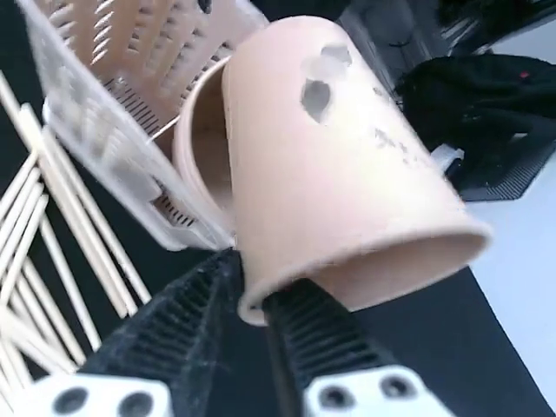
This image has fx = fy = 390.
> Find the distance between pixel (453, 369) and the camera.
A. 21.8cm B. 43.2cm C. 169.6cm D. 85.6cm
B.
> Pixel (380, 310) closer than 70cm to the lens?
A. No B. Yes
B.
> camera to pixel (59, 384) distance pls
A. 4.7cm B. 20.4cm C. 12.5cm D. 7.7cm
D.
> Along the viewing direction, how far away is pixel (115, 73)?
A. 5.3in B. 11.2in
B.
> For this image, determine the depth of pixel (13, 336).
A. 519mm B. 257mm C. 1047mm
B.
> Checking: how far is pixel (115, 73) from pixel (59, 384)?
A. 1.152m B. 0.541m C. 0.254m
C.
